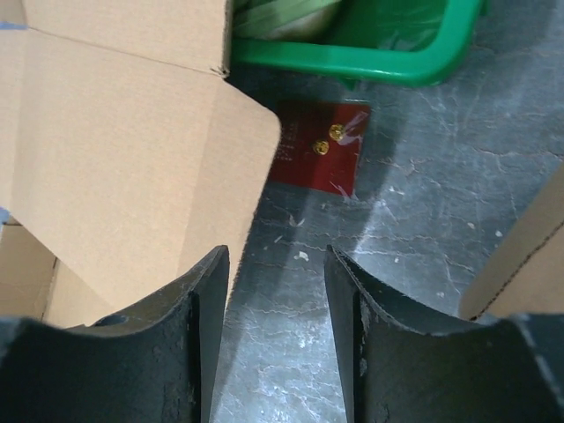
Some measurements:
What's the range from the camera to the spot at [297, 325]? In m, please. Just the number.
0.244
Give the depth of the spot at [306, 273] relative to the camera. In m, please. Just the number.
0.240
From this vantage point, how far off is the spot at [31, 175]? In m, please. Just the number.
0.319
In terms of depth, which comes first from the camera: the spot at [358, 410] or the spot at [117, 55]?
spot at [358, 410]
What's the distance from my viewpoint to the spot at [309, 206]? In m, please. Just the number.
0.238
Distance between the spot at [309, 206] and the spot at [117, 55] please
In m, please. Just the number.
0.169
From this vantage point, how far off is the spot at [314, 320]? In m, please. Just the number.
0.237
